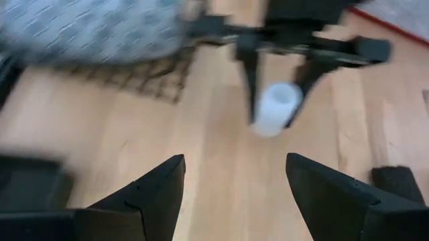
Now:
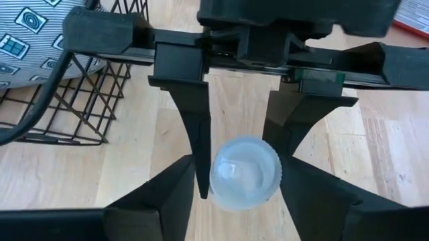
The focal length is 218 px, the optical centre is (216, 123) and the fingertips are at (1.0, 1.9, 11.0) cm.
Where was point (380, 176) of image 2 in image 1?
[374, 142]
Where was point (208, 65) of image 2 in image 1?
[256, 46]
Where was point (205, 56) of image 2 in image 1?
[256, 41]
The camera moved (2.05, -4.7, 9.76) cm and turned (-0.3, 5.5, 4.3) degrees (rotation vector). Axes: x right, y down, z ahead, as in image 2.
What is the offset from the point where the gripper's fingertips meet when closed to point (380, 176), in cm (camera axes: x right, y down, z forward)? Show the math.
In image 1: (374, 142)
Lens distortion: small
With the camera's turn undone = (374, 142) rotated by (0.3, -5.5, -4.3) degrees = (345, 129)
Shift in y = 129 − 176 = -47 px
Pixels from centre = 129 − 123 = 6 px
Depth = (focal length × move down − pixels from centre × move ahead) ÷ shift = (218 × (-4.7) − 6 × 9.76) ÷ (-47) = (-1024.6 − 58.56) ÷ (-47) = -1083.16 ÷ (-47) = 23.0 cm
Right of the camera ≈ 17.6 cm
Down from the camera ≈ 5.7 cm
From the fingertips = (right, down, depth) − fingertips = (17.6, 5.7, 23.0) − (1.0, 1.9, 11.0) = (16.6, 3.8, 12.0) cm
Between the fingers? no
